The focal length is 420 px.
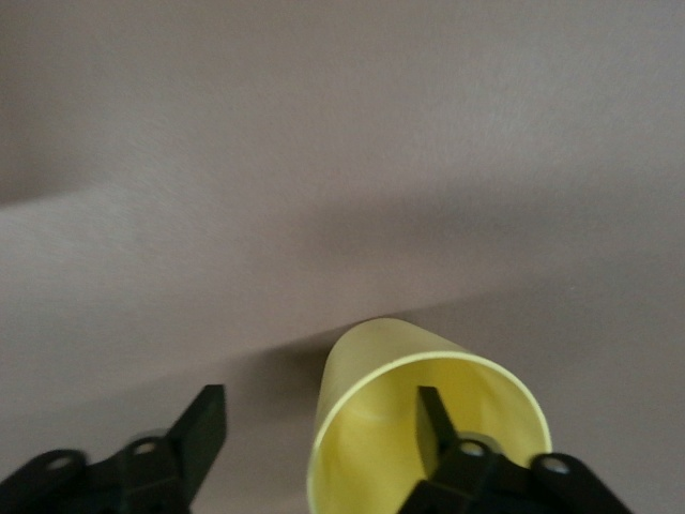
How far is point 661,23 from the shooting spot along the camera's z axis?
20.1 cm

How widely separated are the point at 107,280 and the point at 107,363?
39 millimetres

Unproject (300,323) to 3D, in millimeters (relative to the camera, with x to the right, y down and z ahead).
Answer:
(-22, 30, 198)

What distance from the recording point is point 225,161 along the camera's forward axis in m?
0.188

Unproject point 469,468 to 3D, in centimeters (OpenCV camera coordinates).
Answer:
(3.1, 5.2, 10.3)

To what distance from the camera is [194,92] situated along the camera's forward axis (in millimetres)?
184

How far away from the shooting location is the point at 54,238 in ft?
0.604

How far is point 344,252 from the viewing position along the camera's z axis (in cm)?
19.7

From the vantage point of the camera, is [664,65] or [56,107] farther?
[664,65]

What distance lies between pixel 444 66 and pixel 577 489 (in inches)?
6.87

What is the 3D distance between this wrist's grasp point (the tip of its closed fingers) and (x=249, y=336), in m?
0.055

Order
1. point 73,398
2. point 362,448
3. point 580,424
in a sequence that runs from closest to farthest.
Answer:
1. point 362,448
2. point 73,398
3. point 580,424

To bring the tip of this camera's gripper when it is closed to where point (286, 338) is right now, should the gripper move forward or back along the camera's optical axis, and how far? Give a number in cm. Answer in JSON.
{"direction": "forward", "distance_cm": 3.4}

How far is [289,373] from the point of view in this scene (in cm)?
20.0

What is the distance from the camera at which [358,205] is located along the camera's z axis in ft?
0.642

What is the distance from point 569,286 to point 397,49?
144mm

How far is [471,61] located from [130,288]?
0.625ft

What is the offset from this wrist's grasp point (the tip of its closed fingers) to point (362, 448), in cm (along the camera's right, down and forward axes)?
(1.7, 1.5, 0.6)

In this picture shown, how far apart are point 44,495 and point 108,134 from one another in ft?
0.477

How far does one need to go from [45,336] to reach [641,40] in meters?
0.315

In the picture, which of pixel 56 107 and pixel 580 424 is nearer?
pixel 56 107

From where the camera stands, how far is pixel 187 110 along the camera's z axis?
0.605 feet

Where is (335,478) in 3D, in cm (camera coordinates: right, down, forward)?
(-0.4, 7.7, 14.6)

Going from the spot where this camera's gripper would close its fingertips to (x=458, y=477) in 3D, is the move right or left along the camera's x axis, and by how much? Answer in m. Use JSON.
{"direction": "right", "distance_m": 0.037}

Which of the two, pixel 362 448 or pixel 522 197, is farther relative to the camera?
pixel 522 197

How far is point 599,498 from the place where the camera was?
0.091 m

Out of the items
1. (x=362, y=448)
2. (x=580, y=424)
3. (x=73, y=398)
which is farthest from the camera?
(x=580, y=424)
